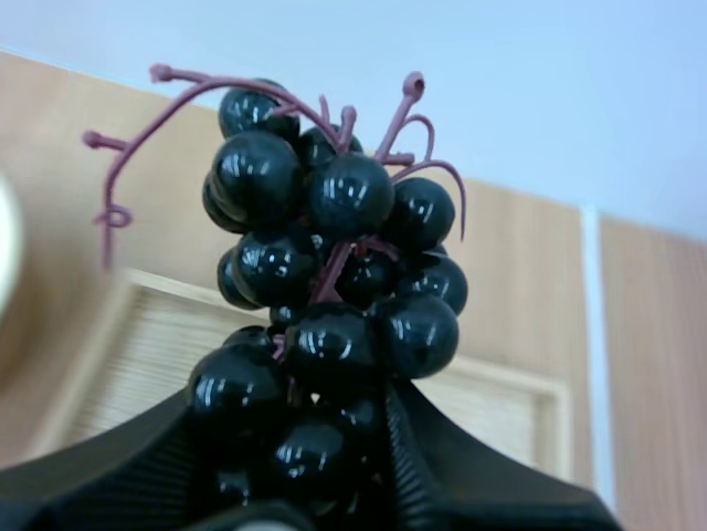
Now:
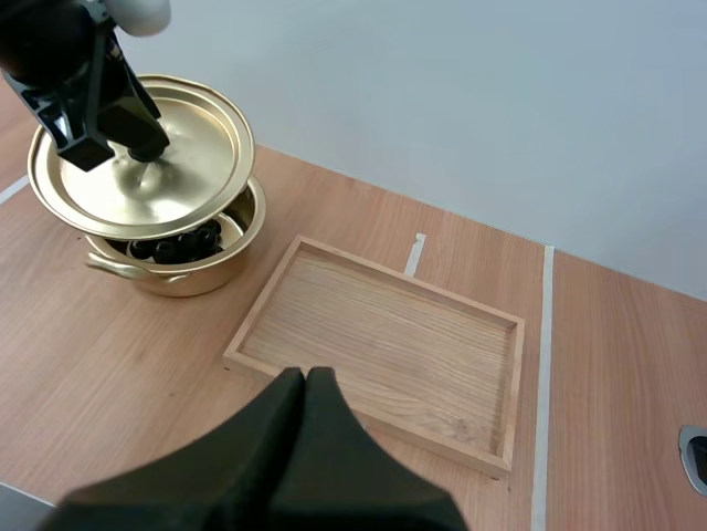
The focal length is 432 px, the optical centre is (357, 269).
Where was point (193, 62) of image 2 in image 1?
out of view
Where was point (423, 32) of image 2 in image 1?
out of view
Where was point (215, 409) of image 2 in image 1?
out of view
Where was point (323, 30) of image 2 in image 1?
out of view
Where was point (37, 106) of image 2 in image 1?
out of view
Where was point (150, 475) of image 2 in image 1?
on the gripper
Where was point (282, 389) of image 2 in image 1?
on the gripper
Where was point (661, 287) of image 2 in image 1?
out of view
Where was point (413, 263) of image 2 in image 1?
hidden
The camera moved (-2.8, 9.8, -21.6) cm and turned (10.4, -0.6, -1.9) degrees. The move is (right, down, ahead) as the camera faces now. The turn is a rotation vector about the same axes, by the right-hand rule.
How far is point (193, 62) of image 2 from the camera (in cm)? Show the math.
In image 1: out of view, so can't triangulate
Depth ≈ 52.7 cm
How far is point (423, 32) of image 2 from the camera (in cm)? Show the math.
In image 1: out of view, so can't triangulate
Depth ≈ 41.5 cm
